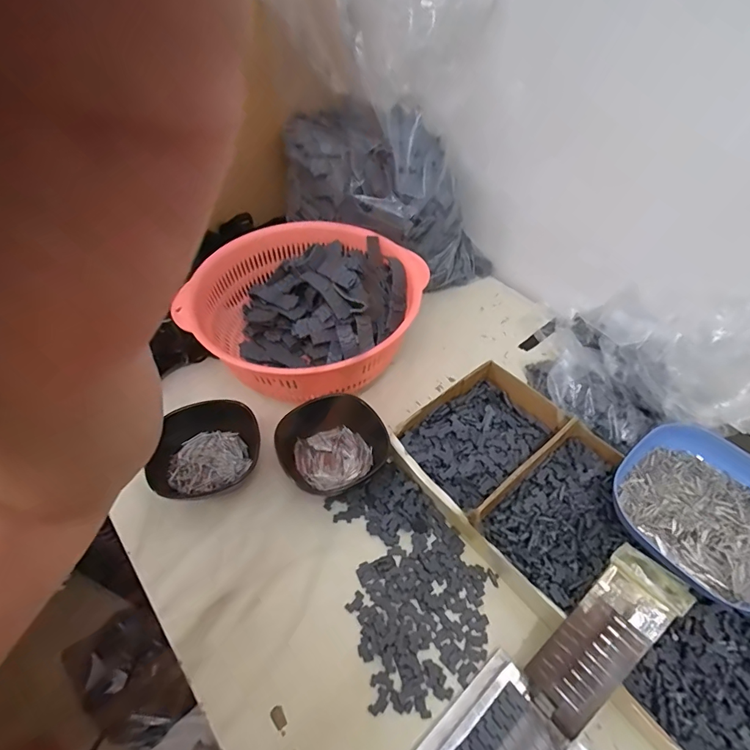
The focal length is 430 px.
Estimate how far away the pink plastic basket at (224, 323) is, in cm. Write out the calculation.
Edges: (170, 309), (420, 309)
Actual size ≈ 31.3 cm
Size in pixels = 420 − 170 = 250 px
Distance = focal length × actual size ÷ size in pixels = 430 × 31.3 ÷ 250 = 53.8 cm
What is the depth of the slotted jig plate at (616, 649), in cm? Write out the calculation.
Edges: (664, 568), (540, 706)
Actual size ≈ 13.9 cm
Size in pixels = √((664 − 540)² + (706 − 568)²) = 186 px
Distance = focal length × actual size ÷ size in pixels = 430 × 13.9 ÷ 186 = 32.1 cm
